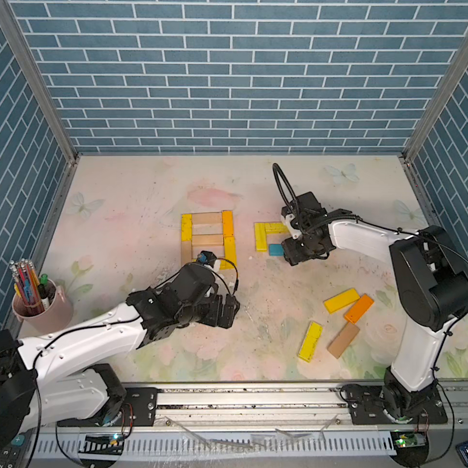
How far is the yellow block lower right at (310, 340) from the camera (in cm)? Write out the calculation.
Physical size ~ 9.0 cm
Edges: (303, 359), (316, 322)
Size in the image = sqrt((316 - 303)**2 + (359 - 322)**2) = 39 px
Focal length ~ 360 px
Distance from the camera = focal length * physical size / size in the image = 360 * 9.0 / 39 = 83.1 cm
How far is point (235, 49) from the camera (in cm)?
97.2
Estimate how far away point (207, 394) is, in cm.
78.2
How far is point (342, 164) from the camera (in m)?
1.23
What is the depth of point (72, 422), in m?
0.73
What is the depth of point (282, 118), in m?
1.16
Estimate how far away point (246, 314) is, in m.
0.89
